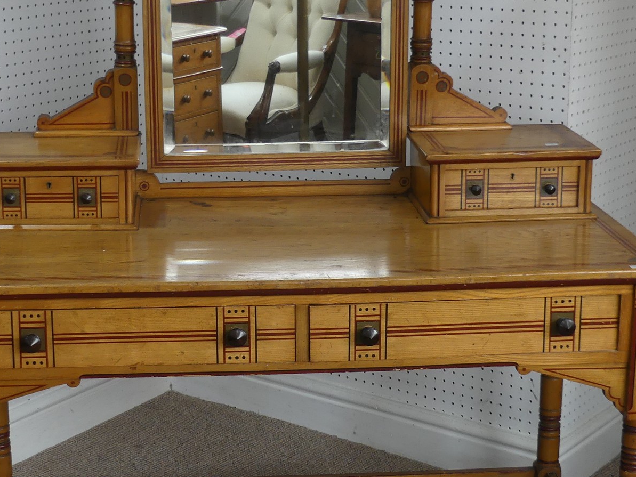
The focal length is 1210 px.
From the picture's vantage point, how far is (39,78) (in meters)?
3.64

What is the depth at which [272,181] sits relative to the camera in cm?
310

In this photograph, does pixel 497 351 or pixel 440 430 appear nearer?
pixel 497 351

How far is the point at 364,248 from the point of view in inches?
105

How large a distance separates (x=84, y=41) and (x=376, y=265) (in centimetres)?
164

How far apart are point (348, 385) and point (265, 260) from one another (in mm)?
1381

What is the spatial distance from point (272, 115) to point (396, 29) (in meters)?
0.37

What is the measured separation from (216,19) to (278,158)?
37 cm

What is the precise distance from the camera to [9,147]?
2907 millimetres

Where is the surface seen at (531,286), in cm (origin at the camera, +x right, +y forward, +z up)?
(44, 252, -10)

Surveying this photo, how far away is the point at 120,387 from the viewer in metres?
4.02

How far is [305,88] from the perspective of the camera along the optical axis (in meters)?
3.02

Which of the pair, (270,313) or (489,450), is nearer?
(270,313)

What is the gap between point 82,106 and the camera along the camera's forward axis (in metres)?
2.98

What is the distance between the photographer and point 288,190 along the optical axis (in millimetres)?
3084

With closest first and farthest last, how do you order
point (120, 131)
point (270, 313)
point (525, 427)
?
point (270, 313) → point (120, 131) → point (525, 427)

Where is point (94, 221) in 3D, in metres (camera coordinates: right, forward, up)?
(-0.52, 2.82, 0.04)

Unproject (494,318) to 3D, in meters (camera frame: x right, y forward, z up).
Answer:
(0.37, 2.54, -0.17)

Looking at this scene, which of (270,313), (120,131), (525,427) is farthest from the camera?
(525,427)

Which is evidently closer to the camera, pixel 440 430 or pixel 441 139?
pixel 441 139

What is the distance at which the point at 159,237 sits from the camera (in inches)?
108

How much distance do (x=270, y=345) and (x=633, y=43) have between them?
166cm

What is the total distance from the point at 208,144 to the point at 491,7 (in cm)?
91
